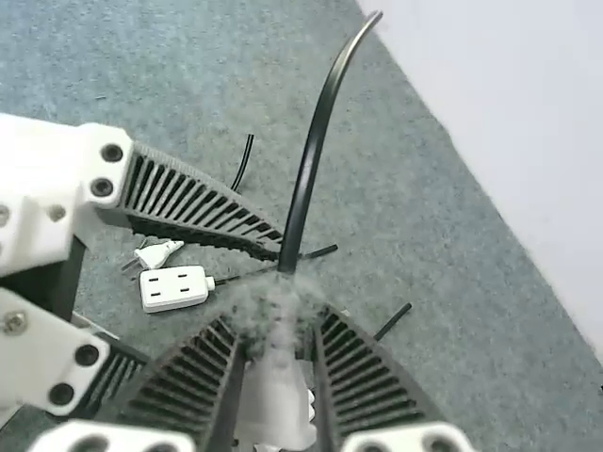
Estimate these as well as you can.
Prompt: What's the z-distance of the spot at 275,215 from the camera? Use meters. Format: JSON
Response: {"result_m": 0.414}

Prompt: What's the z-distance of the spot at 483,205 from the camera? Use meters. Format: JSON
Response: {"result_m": 0.520}

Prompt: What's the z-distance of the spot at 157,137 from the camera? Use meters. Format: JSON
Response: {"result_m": 0.412}

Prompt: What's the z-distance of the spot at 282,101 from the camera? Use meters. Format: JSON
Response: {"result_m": 0.490}

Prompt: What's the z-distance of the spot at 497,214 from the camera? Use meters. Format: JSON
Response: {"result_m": 0.522}

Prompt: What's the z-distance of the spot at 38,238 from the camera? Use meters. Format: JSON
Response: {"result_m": 0.110}

